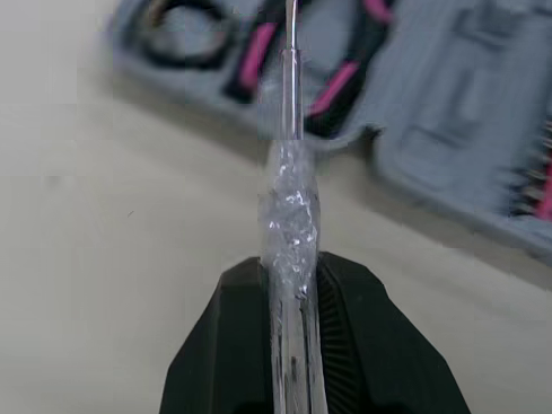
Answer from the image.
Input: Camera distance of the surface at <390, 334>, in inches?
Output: ~2.6in
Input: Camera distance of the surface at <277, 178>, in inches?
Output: ~4.1in
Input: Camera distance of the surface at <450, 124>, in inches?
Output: ~7.5in
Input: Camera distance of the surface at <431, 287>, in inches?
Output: ~7.2in
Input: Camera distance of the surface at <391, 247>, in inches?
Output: ~7.4in
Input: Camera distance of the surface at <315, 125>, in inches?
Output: ~7.6in
